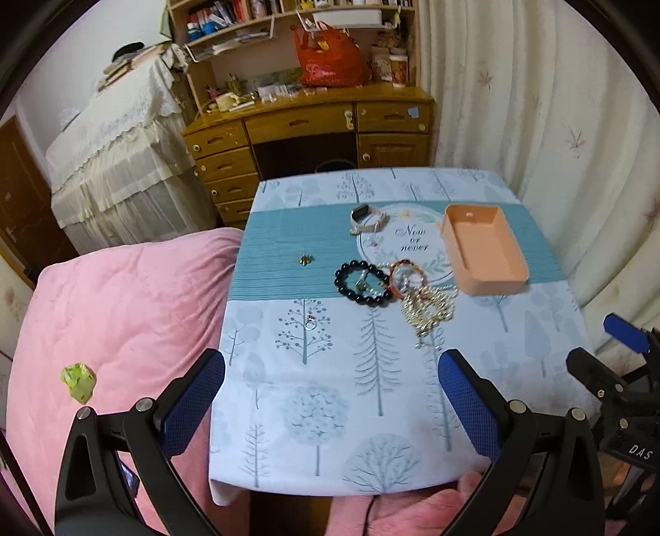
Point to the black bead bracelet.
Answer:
(363, 284)

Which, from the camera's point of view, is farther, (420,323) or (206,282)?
(206,282)

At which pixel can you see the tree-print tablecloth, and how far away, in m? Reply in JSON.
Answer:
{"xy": [371, 391], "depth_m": 0.310}

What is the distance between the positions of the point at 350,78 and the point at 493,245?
1033 mm

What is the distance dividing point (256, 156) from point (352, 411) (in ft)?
3.913

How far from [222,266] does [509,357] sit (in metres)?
0.694

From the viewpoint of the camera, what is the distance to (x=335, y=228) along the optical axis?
1.599ft

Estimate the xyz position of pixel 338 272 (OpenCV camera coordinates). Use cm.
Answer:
(1.6, -1.2, 41.2)

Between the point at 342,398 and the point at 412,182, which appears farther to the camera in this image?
the point at 412,182

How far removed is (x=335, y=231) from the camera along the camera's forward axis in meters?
0.482

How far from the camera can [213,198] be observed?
4.261ft

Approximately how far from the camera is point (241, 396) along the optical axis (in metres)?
0.323

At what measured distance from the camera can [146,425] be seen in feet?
0.181

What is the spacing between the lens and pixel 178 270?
65.2cm

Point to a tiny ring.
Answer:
(309, 325)

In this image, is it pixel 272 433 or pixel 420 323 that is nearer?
pixel 272 433

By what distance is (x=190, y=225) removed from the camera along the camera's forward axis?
128.6 cm

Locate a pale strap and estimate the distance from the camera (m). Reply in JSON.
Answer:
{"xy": [366, 218], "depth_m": 0.495}

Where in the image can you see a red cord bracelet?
(406, 275)

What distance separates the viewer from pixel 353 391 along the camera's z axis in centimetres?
31.4

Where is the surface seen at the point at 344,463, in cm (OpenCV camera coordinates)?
(2.0, 23.0, 25.8)

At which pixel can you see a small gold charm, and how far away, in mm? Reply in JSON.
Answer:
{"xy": [305, 259], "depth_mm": 449}

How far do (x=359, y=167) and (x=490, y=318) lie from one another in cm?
101.7
